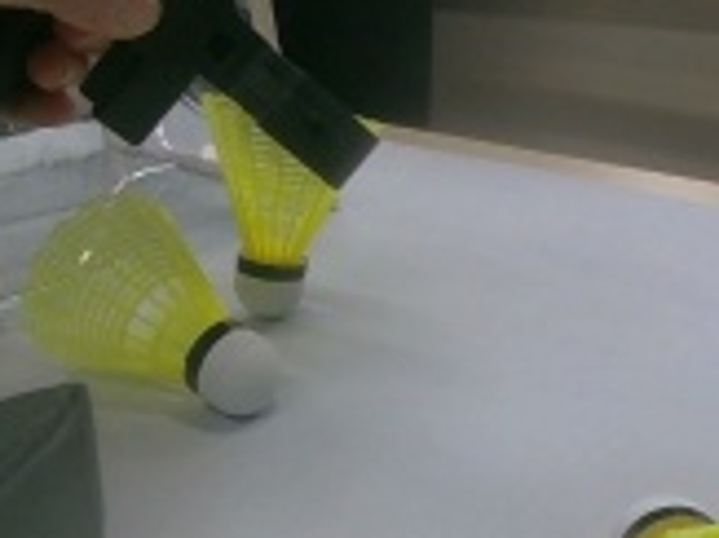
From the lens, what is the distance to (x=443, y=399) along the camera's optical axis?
0.998 feet

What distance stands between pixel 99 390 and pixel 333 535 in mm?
117

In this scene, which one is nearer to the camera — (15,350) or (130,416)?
(130,416)

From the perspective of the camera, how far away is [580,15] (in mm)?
1666

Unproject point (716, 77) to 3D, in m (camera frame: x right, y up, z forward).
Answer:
(0.582, 0.311, 1.537)

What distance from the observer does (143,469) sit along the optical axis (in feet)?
0.912

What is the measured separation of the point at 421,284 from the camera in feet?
1.288

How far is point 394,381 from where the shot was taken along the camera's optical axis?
319 mm

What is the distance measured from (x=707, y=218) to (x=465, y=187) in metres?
0.128

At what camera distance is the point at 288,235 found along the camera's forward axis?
13.85 inches

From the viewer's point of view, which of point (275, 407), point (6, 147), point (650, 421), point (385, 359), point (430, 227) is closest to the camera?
point (650, 421)

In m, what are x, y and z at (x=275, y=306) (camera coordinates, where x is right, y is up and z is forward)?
(-0.030, -0.015, 0.364)

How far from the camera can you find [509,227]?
45.0cm

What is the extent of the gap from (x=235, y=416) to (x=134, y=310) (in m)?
0.045

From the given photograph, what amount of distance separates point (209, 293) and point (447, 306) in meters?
0.100

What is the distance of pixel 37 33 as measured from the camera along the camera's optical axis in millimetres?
283

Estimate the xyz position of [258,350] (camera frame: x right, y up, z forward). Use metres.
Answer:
(-0.030, -0.025, 0.297)

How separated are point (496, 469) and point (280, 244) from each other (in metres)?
0.127

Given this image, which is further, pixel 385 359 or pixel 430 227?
pixel 430 227

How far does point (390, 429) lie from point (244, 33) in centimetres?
12.1

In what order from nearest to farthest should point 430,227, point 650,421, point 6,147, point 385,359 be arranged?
1. point 650,421
2. point 385,359
3. point 430,227
4. point 6,147

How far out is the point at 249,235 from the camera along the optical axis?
0.356 metres

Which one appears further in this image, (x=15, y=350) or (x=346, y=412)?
(x=15, y=350)
